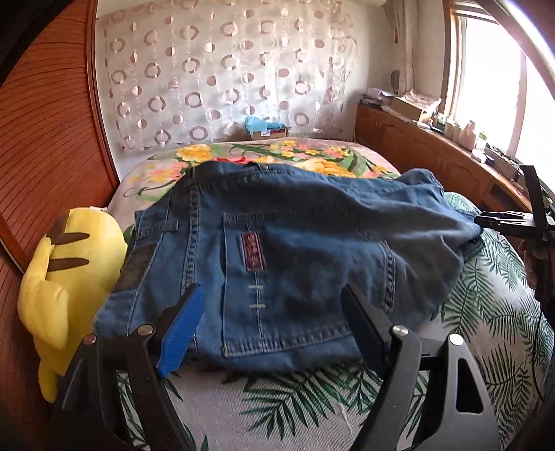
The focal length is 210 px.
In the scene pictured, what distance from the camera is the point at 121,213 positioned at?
59.5 cm

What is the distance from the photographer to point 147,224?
241mm

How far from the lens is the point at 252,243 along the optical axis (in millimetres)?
220

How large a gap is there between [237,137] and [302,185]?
1.752 metres

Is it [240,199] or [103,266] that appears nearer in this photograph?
[240,199]

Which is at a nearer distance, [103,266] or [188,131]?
[103,266]

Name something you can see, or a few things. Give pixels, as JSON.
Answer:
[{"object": "yellow plush", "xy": [65, 277]}]

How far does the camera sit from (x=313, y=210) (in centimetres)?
24.1

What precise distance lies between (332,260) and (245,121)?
6.026ft

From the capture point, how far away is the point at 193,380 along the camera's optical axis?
130mm

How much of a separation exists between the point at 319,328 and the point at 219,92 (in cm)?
185.9

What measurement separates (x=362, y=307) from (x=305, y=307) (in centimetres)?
8.8

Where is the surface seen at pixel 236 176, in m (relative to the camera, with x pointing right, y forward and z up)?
(-0.044, 0.257, 0.070)

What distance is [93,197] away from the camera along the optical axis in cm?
64.8

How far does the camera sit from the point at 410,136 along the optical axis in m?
1.310

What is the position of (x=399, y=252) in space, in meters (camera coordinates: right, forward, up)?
(0.137, 0.203, -0.020)

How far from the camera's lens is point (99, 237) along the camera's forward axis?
0.346 m

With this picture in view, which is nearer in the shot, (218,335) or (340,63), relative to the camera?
(218,335)
